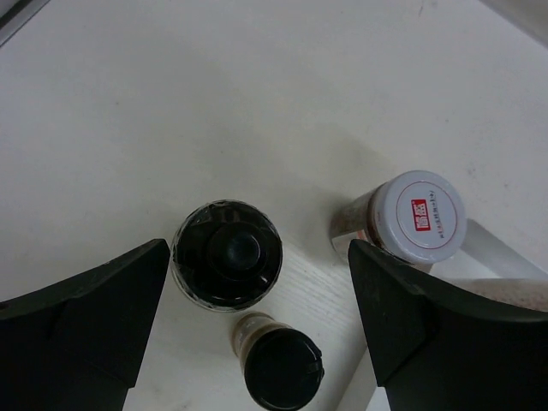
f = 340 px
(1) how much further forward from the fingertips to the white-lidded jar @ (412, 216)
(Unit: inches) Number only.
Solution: 1.9
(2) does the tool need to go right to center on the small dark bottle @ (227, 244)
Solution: no
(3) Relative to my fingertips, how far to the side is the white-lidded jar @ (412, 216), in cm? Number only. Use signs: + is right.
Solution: +9.7
